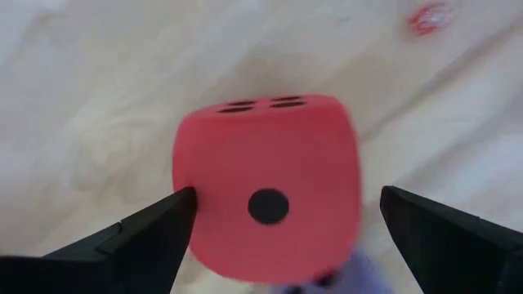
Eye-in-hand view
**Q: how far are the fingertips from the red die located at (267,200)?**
Approximately 1.2 cm.

